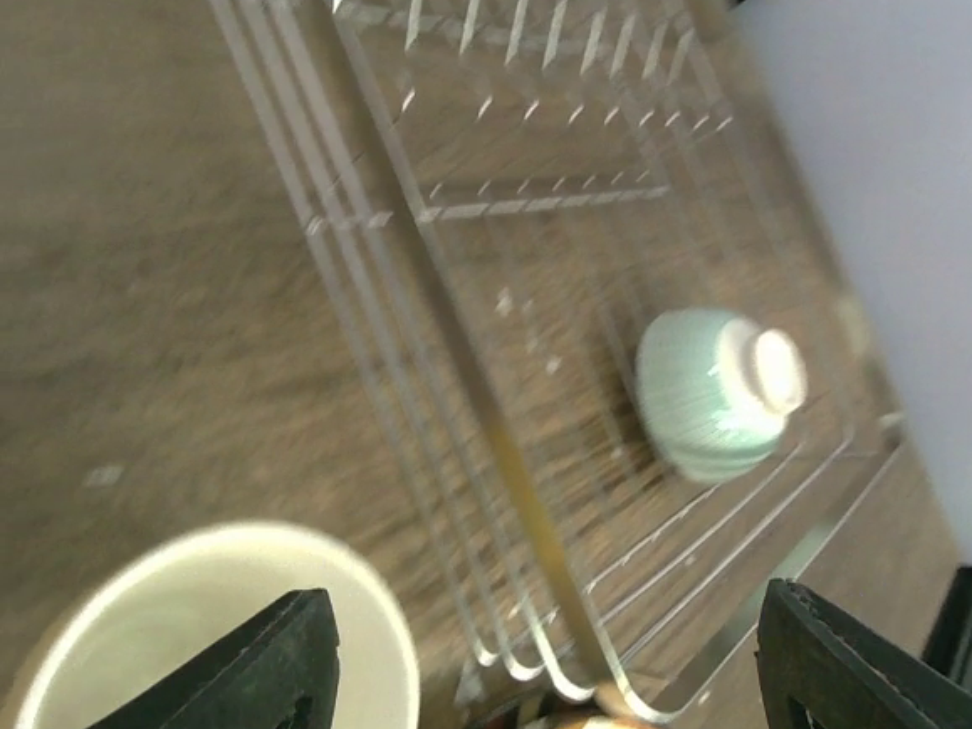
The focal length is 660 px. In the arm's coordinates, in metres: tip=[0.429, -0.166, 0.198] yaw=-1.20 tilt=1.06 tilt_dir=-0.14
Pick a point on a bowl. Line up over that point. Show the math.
Bowl: pixel (103, 671)
Going straight down, the gripper lands at: (194, 664)
Offset right in the image ≈ -0.026 m
Offset up in the image ≈ -0.003 m
Image right, in the arm's axes = (cos(yaw), sin(yaw)) = (cos(-1.20), sin(-1.20)) = (0.362, -0.932)
Image up, in the arm's axes = (-sin(yaw), cos(yaw)) = (0.932, 0.362)
Move = offset right × image right + offset up × image up = -0.026 × (0.362, -0.932) + (-0.003) × (0.932, 0.362) = (-0.012, 0.023) m
Goal = tip + move = (0.429, -0.166) + (-0.012, 0.023) = (0.417, -0.143) m
Length of the move = √((-0.012)² + 0.023²) = 0.026 m
Lined up already (within 0.02 m)? 0.026 ≥ 0.02, so no
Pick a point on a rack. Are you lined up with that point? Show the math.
Rack: pixel (521, 172)
Going straight down, the gripper lands at: (194, 664)
Offset right in the image ≈ 0.129 m
Offset up in the image ≈ 0.284 m
Image right, in the arm's axes = (cos(yaw), sin(yaw)) = (cos(-1.20), sin(-1.20)) = (0.362, -0.932)
Image up, in the arm's axes = (-sin(yaw), cos(yaw)) = (0.932, 0.362)
Move = offset right × image right + offset up × image up = 0.129 × (0.362, -0.932) + 0.284 × (0.932, 0.362) = (0.311, -0.017) m
Goal = tip + move = (0.429, -0.166) + (0.311, -0.017) = (0.740, -0.183) m
Length of the move = √(0.311² + (-0.017)²) = 0.311 m
Lined up (within 0.02 m)? 0.311 ≥ 0.02, so no
